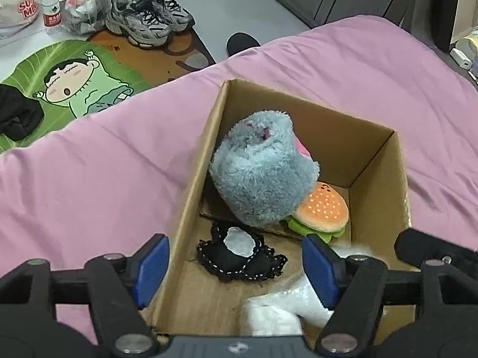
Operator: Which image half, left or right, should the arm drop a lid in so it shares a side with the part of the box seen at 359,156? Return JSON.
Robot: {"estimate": "right"}
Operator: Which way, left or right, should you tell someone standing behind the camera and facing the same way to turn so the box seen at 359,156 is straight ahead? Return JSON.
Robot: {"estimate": "right"}
